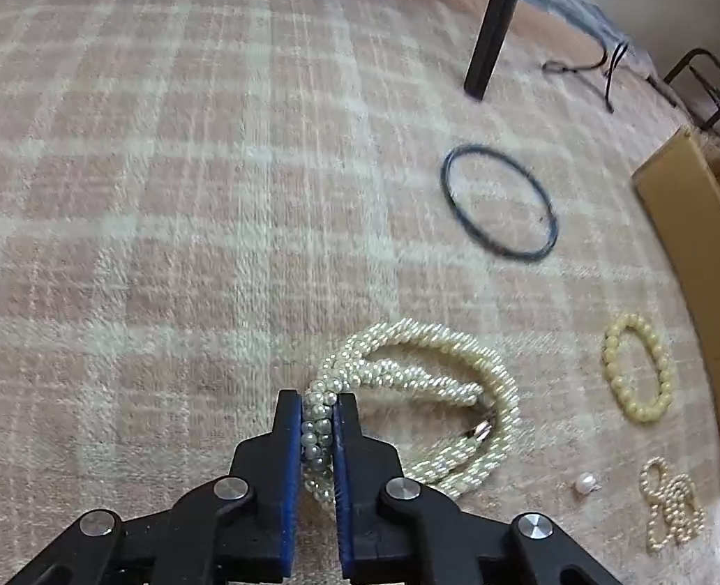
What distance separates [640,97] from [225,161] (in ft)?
1.571

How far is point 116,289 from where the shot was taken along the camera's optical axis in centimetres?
12.5

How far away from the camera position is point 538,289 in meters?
0.189

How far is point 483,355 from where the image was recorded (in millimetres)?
157

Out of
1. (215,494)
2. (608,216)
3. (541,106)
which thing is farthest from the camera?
(541,106)

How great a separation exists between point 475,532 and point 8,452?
0.129 metres

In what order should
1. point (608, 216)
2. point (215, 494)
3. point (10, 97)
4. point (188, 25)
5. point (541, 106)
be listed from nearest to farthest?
point (215, 494) → point (10, 97) → point (188, 25) → point (608, 216) → point (541, 106)

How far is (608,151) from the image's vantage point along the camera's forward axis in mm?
281

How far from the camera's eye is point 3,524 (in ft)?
0.266

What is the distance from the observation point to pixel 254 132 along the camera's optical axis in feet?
0.560

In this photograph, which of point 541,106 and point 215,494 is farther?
point 541,106

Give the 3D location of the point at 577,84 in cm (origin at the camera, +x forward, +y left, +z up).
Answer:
(31.6, -19.8, 18.2)

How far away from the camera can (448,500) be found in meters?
0.076

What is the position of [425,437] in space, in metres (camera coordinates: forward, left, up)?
(0.143, -0.024, -0.050)

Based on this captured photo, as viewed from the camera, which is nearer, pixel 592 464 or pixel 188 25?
pixel 592 464

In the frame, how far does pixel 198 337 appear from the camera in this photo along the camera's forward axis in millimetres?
129

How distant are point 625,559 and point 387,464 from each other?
165mm

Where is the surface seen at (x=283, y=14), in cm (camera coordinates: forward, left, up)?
(21.9, 4.2, 16.9)

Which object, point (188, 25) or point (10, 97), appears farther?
point (188, 25)

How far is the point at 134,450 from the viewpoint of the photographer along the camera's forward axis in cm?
10.8

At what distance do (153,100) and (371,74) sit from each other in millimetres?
117

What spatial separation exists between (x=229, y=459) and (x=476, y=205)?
6.04 inches

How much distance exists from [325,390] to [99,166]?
0.393 ft
